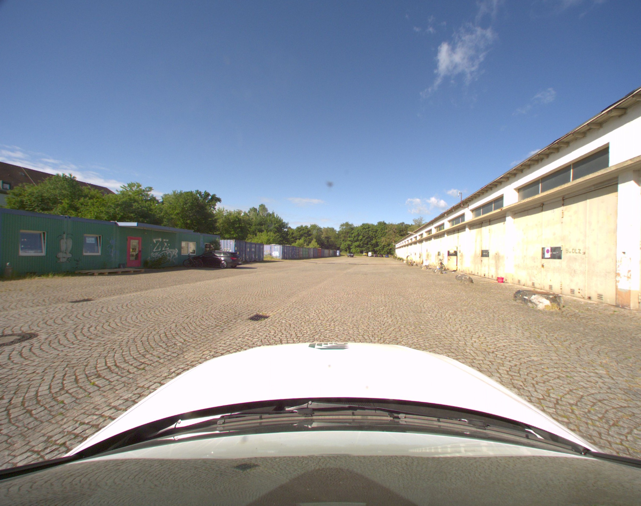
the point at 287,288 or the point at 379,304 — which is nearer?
the point at 379,304

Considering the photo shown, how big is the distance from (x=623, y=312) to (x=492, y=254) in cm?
883

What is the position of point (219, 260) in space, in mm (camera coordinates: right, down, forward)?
(-8673, 689, 19790)

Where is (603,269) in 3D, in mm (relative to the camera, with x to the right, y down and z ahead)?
(8500, 543, 7315)

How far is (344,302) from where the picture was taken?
763 centimetres

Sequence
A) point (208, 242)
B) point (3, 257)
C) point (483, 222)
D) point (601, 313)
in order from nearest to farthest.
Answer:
point (601, 313) → point (3, 257) → point (483, 222) → point (208, 242)

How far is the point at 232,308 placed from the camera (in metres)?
6.72

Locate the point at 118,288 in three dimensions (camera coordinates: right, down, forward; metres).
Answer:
(-8.24, 1.46, 9.58)

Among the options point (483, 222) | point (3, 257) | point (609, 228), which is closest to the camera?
point (609, 228)

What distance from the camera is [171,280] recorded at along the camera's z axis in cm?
1249

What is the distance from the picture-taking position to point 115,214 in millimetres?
34151

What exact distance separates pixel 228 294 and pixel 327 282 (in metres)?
5.95

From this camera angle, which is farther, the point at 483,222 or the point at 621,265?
the point at 483,222

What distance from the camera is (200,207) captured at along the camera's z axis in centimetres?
5002

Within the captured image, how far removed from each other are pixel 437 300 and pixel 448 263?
1498 centimetres

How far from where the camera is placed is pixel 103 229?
47.1ft

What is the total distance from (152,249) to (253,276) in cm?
887

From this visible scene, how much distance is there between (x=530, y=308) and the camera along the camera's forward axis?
6.61m

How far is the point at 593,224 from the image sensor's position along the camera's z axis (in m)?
7.70

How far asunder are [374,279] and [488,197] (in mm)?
8768

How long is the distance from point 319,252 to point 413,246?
30760 millimetres

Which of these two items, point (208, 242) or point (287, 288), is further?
point (208, 242)

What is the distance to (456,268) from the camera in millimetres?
20859
